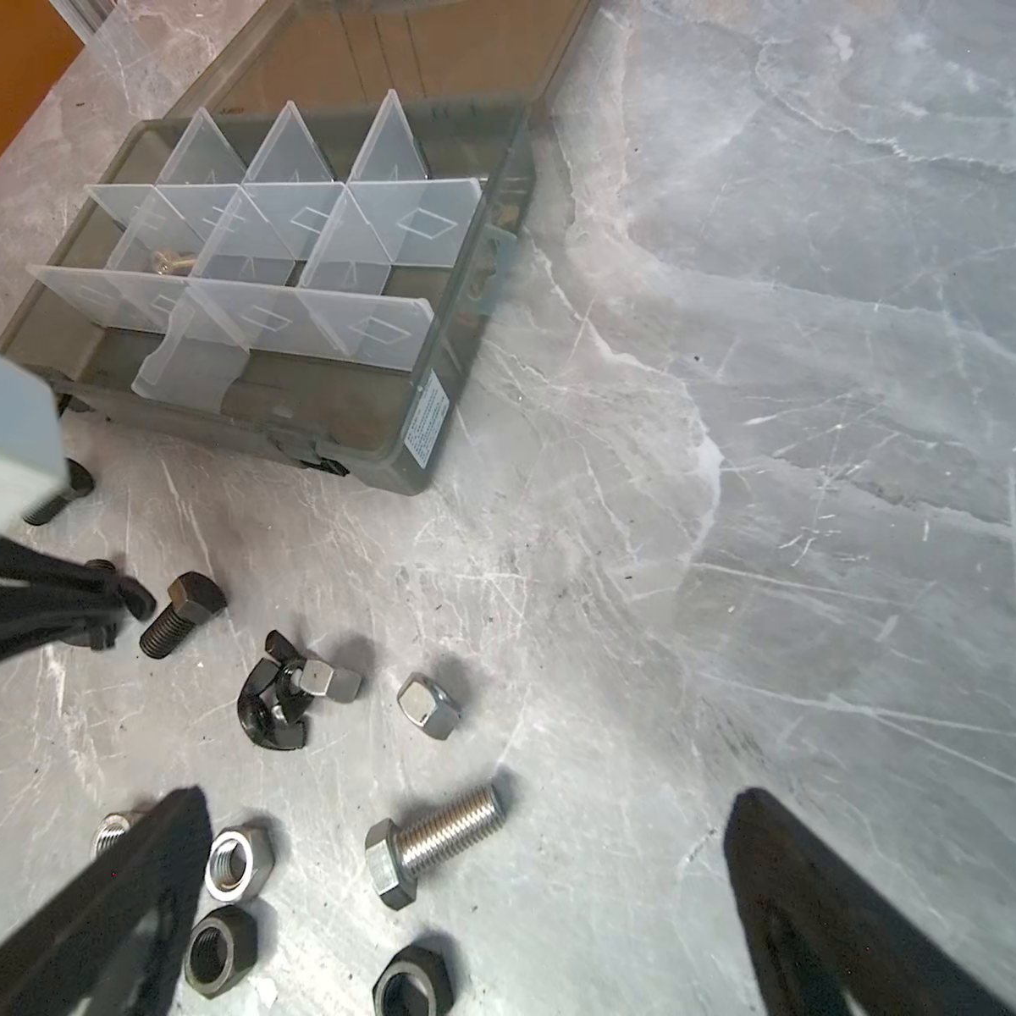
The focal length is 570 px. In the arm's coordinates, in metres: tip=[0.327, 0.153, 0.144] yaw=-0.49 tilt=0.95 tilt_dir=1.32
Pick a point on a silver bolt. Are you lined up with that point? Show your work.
Silver bolt: at (430, 836)
Going straight down, the gripper lands at: (572, 795)
Error right in the image ≈ -0.049 m
Error up in the image ≈ -0.012 m
Image right, in the arm's axes = (cos(yaw), sin(yaw)) = (cos(-0.49), sin(-0.49)) = (0.882, -0.471)
Image up, in the arm's axes = (-sin(yaw), cos(yaw)) = (0.471, 0.882)
Move = error right × image right + error up × image up = -0.049 × (0.882, -0.471) + (-0.012) × (0.471, 0.882) = (-0.049, 0.012) m
New position = tip + move = (0.327, 0.153) + (-0.049, 0.012) = (0.278, 0.165) m
Distance to move = √((-0.049)² + 0.012²) = 0.050 m
Lined up (within 0.02 m)? 0.050 ≥ 0.02, so no
